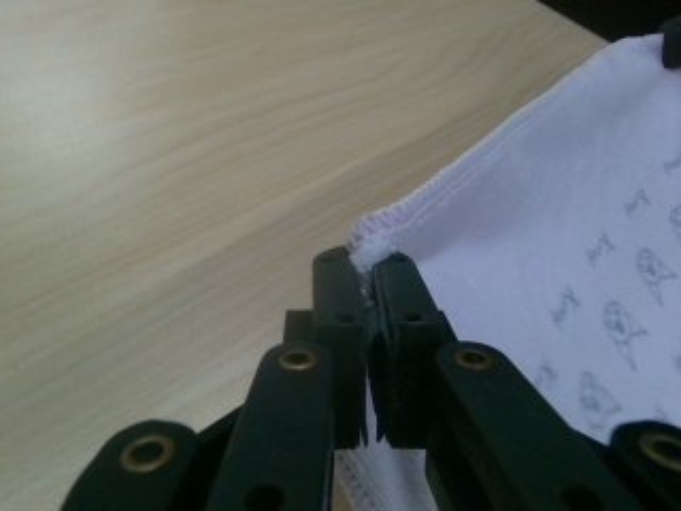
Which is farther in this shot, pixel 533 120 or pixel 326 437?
pixel 533 120

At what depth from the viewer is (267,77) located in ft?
0.903

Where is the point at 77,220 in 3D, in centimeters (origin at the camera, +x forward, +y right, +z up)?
(17.6, -10.4, 1.4)

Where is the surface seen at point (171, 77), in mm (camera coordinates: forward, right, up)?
(249, -94, 98)

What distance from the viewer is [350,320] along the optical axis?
8.3 cm

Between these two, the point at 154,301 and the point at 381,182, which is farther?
the point at 381,182

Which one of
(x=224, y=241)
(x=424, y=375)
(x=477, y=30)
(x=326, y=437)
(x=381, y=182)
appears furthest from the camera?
(x=477, y=30)

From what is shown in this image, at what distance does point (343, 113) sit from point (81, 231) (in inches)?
6.40

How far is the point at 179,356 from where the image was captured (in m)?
0.156

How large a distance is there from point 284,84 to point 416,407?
0.788 ft

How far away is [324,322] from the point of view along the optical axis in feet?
0.265

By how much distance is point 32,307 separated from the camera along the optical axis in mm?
150

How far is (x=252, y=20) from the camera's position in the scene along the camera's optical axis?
311 mm

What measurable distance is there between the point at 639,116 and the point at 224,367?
0.826 feet

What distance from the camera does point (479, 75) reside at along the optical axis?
1.187ft

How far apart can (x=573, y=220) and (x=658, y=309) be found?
5.7cm

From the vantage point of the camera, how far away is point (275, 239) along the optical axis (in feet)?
0.658

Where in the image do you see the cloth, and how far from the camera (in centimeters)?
[609,245], 23.3 centimeters
